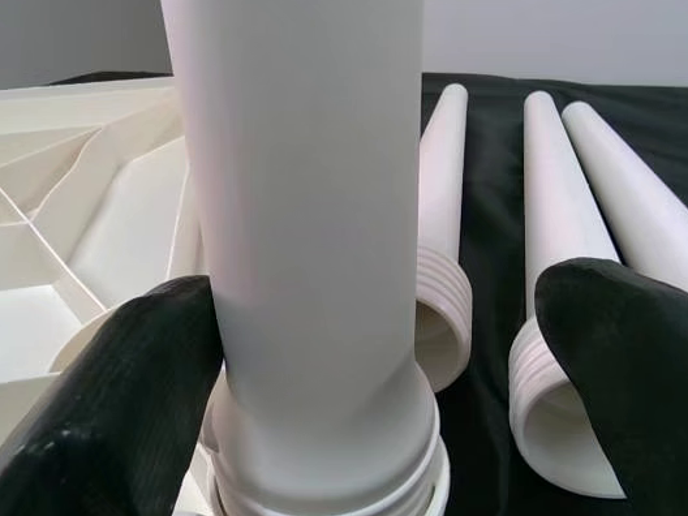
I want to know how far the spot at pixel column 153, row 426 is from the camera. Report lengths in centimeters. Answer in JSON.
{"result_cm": 6.5}
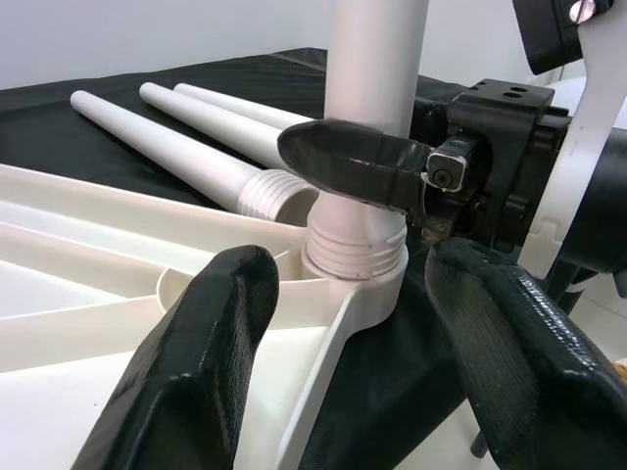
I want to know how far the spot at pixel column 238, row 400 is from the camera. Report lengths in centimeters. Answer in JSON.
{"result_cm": 7.2}
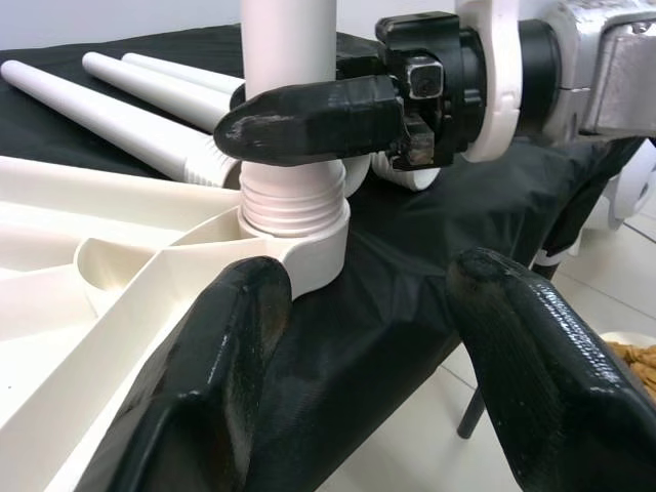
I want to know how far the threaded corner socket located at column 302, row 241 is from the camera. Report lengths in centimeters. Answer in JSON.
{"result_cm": 17.9}
